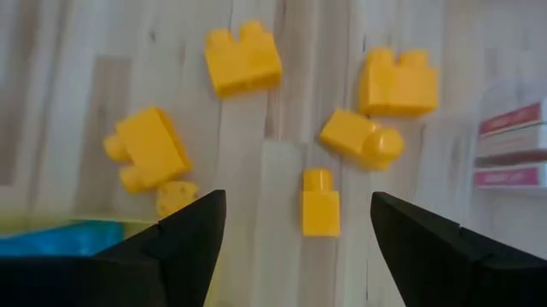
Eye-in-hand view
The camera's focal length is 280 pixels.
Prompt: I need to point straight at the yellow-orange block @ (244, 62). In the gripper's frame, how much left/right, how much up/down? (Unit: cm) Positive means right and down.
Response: [-4, -5]

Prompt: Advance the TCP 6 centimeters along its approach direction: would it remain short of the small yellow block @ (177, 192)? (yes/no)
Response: Yes

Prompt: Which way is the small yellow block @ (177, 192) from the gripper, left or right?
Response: left

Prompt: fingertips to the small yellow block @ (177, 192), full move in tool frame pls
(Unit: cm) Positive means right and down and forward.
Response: [-10, 6, 12]

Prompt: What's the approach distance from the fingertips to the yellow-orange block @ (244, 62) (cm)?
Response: 17

